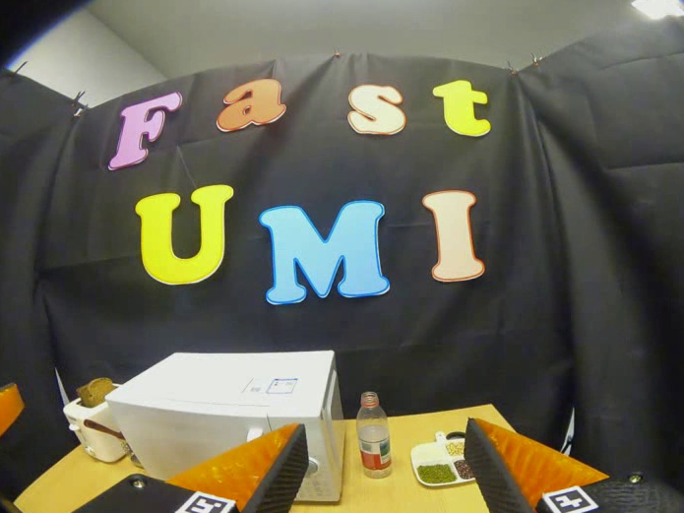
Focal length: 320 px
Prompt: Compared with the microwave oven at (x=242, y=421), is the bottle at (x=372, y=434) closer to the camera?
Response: No.

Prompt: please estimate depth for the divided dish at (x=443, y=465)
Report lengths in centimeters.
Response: The camera is 45.8 cm from the divided dish at (x=443, y=465).

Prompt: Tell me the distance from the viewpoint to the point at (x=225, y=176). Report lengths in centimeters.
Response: 86.0 cm or so.

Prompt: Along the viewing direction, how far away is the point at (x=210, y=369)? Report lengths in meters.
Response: That's 0.542 m.

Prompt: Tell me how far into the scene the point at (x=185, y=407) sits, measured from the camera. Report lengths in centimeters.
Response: Estimated at 38.8 cm.

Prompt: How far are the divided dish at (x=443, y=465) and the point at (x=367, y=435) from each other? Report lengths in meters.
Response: Somewhere around 0.183 m.

